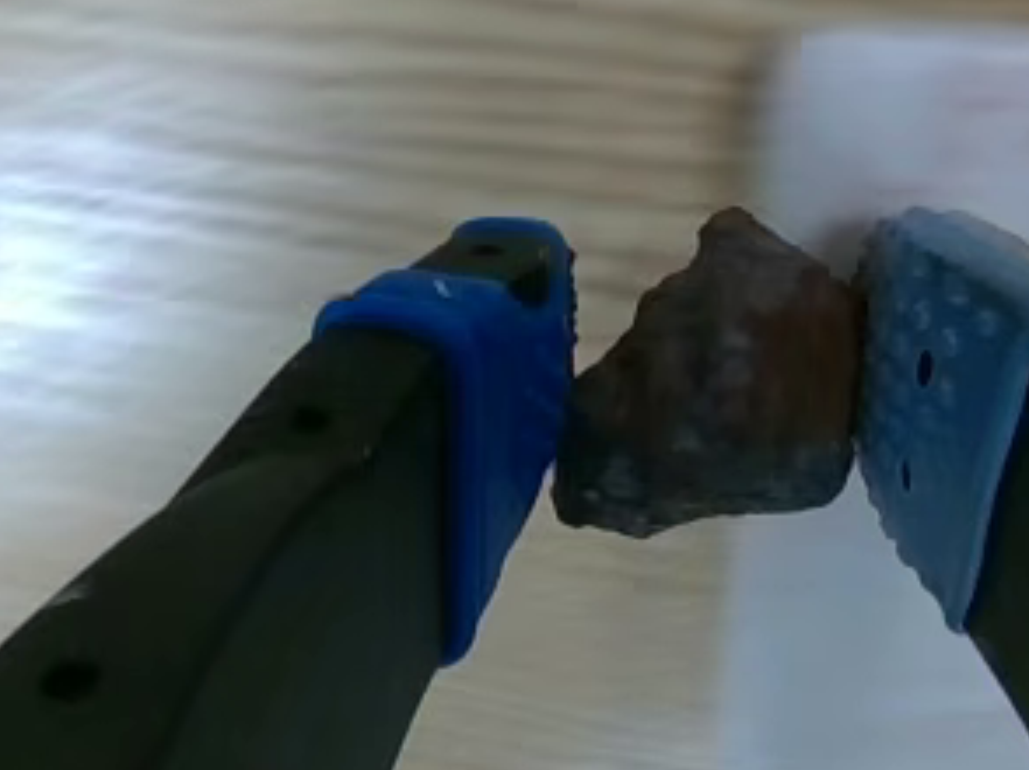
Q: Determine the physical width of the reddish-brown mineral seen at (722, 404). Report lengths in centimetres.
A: Roughly 2.5 cm.
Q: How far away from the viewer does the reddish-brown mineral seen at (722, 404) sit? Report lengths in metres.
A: Roughly 0.128 m.
